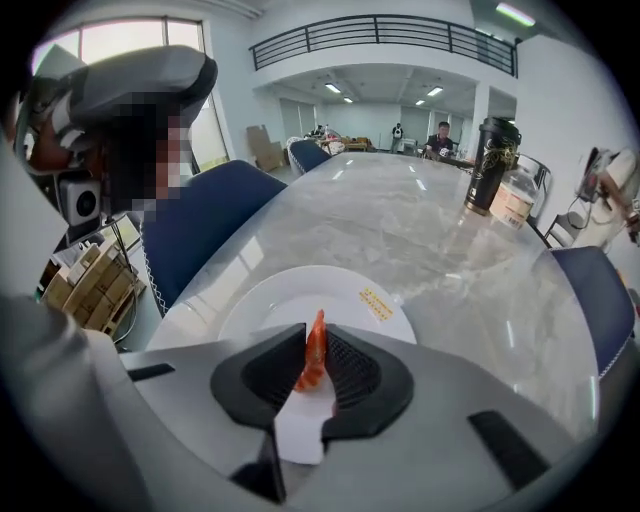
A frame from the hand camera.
Based on this photo, what's the distance between the surface at <383, 206> and the surface at <359, 287>? In inches, please. Digits only.
7.2

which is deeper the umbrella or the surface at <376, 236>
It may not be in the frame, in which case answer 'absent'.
absent

How far away from the viewer does the white plate sit? In inches, please. Digits only. It may not be in the frame, in which case answer 'absent'.
5.6

